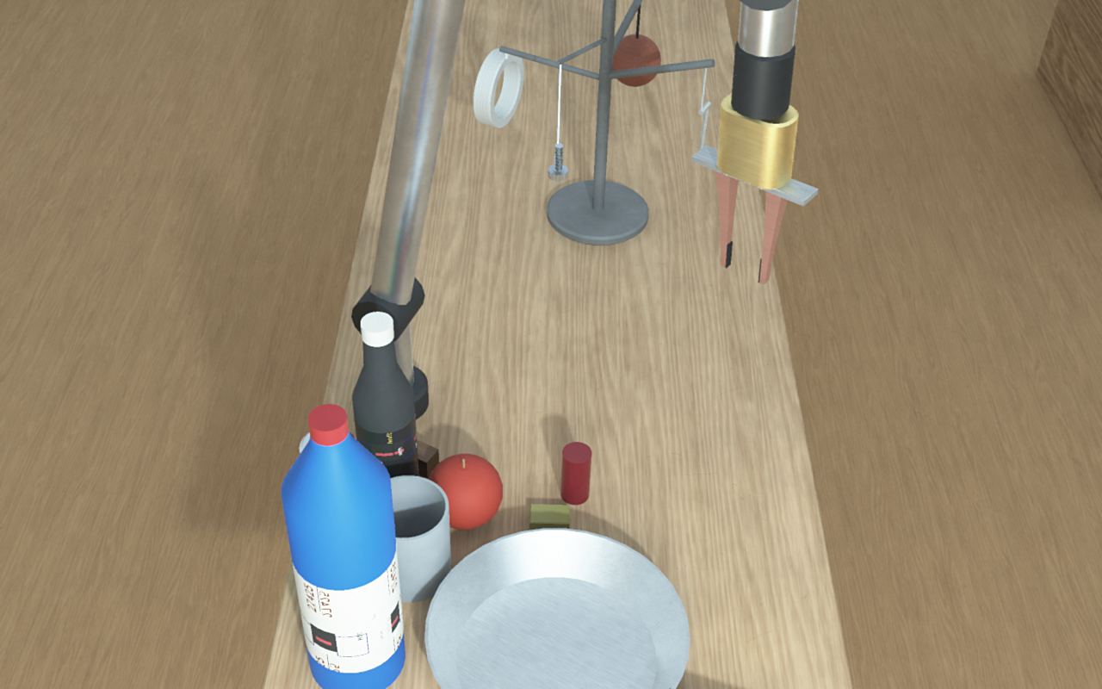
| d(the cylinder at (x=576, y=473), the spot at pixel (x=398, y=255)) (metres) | 0.28 |
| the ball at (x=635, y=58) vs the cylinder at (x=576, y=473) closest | cylinder |
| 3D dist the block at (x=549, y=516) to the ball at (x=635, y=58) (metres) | 0.64 |
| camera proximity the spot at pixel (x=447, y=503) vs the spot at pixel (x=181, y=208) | spot at pixel (x=447, y=503) |
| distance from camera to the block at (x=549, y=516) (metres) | 1.32 |
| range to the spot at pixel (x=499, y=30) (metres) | 2.12 |
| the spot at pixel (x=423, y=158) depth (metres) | 1.20 |
